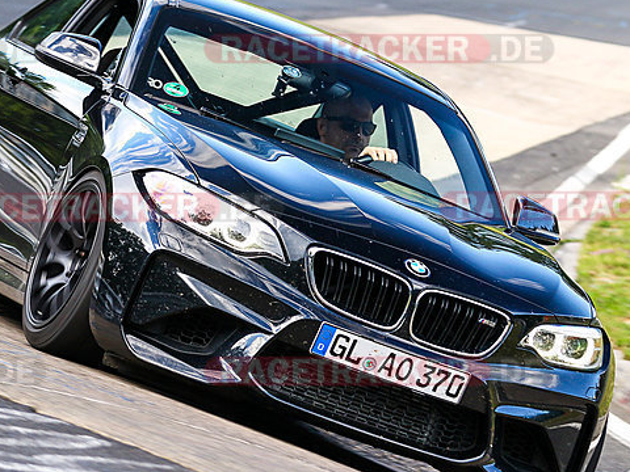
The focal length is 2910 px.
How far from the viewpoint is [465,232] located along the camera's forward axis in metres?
11.5

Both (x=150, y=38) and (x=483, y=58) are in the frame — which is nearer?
(x=150, y=38)

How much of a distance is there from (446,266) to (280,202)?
641 millimetres

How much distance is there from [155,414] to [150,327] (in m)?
0.60

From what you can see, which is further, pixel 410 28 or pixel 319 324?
pixel 410 28

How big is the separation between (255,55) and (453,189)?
1.14 meters

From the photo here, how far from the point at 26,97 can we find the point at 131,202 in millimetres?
2581

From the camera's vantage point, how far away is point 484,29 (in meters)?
40.1

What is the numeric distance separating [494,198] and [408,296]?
11.1 feet

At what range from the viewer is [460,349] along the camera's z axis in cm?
1009

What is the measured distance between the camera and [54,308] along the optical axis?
36.1ft

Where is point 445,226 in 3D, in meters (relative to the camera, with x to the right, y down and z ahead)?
(0.51, -0.04, 11.33)

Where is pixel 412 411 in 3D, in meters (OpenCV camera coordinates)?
(0.34, 0.61, 10.04)

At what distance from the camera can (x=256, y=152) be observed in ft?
36.3

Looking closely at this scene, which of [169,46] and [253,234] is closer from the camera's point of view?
[253,234]

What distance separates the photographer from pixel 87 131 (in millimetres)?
11536

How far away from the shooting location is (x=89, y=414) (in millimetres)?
9085

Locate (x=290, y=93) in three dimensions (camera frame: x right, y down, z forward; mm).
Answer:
(-105, -617, 12607)

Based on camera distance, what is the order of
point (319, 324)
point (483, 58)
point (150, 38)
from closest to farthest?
point (319, 324) → point (150, 38) → point (483, 58)

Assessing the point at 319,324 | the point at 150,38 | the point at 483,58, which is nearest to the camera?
the point at 319,324

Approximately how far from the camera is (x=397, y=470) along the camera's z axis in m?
12.0

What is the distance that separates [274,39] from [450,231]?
2.04 meters

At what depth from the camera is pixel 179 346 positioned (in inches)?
399
